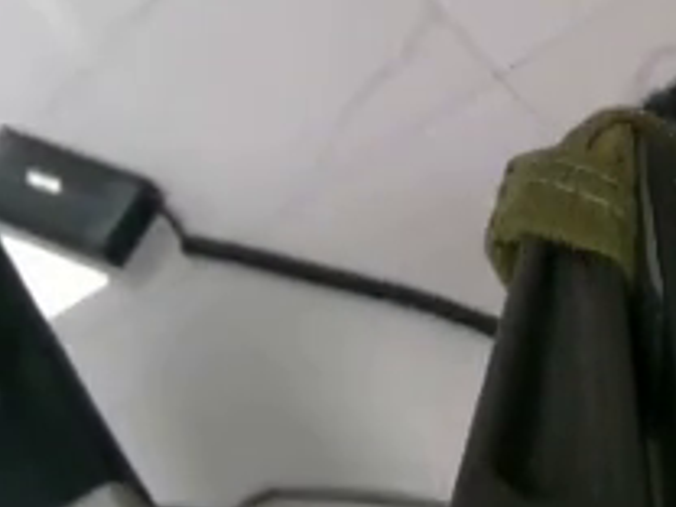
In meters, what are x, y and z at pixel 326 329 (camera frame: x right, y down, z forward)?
(-0.007, 0.078, 1.110)

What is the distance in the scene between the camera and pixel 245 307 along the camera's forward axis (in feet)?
3.77

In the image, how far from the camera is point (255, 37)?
1322mm

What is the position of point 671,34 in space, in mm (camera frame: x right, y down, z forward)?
(388, -256, 1166)

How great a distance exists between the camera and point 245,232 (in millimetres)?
1196

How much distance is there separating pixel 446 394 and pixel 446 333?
6.5cm

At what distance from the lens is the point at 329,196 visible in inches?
46.64

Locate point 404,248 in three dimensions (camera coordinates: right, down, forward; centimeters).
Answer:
(7.5, -0.6, 112.9)

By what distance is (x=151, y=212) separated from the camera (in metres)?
1.23

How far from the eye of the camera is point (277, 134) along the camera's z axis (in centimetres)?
124.4

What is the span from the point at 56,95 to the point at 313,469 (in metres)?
0.61

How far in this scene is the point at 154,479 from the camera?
107.8 cm

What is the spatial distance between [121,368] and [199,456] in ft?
0.45

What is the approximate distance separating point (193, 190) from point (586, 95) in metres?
0.46

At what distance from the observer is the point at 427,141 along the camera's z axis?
3.893ft

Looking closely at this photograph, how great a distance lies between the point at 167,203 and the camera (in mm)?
1243
